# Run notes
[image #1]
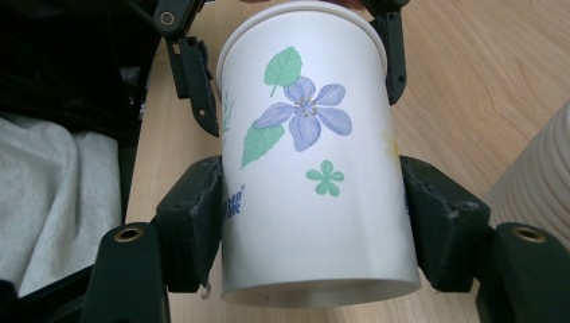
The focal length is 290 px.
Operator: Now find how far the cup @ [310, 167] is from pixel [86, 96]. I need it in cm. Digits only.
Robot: 36.8
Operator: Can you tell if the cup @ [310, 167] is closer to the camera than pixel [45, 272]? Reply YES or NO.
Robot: YES
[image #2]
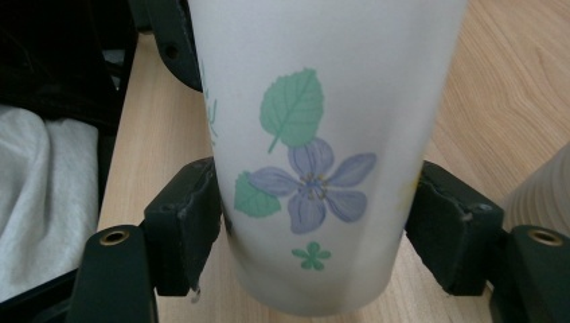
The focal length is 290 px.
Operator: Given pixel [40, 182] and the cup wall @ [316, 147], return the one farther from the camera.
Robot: pixel [40, 182]
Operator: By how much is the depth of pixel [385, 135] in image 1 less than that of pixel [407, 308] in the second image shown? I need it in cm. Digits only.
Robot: 6.6
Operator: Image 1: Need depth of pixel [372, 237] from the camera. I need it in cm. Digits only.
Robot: 6.9
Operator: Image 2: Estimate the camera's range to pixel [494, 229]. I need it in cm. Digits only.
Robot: 6.6
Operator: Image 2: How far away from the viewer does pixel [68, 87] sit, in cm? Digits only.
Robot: 30.2
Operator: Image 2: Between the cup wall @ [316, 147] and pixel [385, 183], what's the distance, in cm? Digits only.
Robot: 1.9
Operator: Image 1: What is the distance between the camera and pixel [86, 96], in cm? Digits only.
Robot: 34.1
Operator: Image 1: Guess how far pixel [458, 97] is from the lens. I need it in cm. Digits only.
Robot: 24.1
